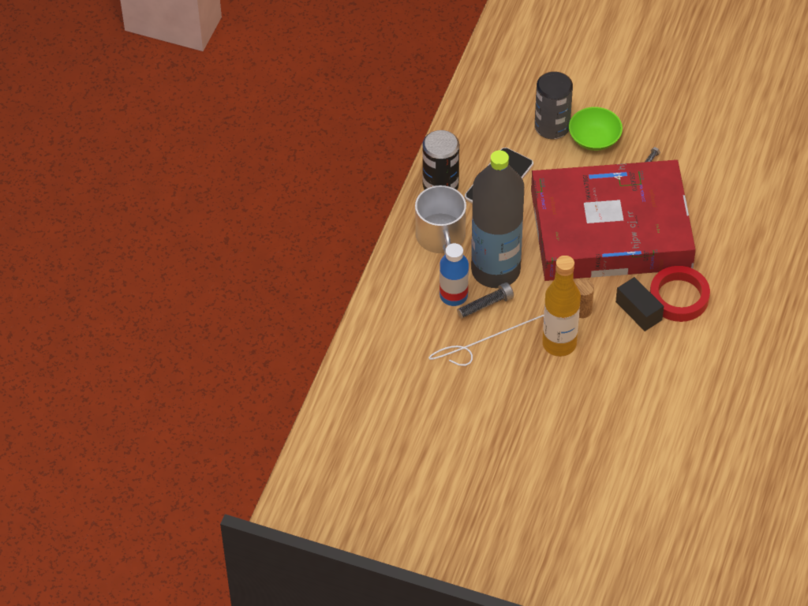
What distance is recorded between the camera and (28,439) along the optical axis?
5.268m

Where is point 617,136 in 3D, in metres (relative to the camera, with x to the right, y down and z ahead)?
(0.392, -0.305, 4.551)

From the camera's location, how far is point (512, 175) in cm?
418.0

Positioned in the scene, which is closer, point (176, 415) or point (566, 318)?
point (566, 318)

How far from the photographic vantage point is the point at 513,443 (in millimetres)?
4186

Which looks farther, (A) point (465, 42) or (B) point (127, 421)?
(A) point (465, 42)

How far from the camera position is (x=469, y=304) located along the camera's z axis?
4331 mm

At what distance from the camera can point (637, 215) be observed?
4395 mm

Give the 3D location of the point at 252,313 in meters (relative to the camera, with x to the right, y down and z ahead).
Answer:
(-0.334, 0.023, 5.456)

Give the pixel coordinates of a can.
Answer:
[553,105]

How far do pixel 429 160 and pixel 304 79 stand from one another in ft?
4.891

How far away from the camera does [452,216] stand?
4468mm

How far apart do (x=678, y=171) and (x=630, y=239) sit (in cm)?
18.0

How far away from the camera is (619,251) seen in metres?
4.349

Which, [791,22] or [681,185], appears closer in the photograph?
[681,185]

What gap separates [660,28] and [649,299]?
0.677 m

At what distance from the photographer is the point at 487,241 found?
14.025 feet

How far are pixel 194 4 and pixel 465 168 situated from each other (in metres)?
1.447
